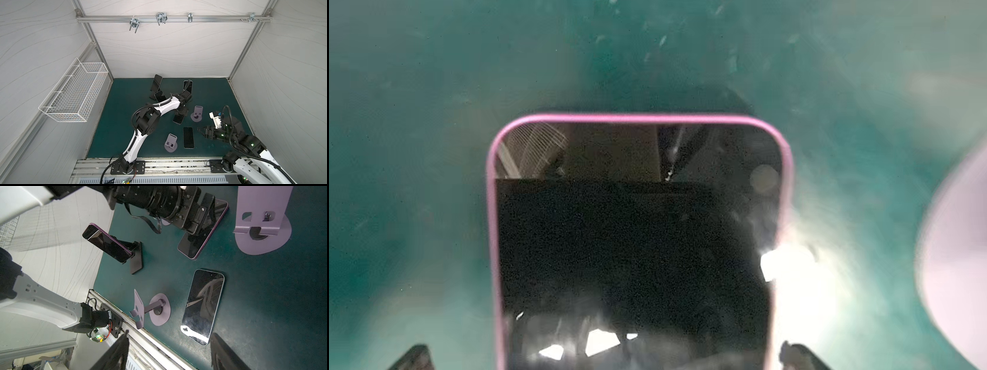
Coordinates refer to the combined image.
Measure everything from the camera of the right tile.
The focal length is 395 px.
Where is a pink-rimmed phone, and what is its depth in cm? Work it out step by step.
Pixel: (634, 327)
Opposite edges: (494, 313), (774, 313)
Size in pixels = 774 − 494 = 280 px
Actual size ≈ 7.4 cm
Depth = focal length × actual size / size in pixels = 395 × 7.4 / 280 = 10.4 cm
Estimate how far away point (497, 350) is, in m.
0.113
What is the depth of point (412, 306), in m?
0.111
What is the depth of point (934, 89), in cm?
9.9
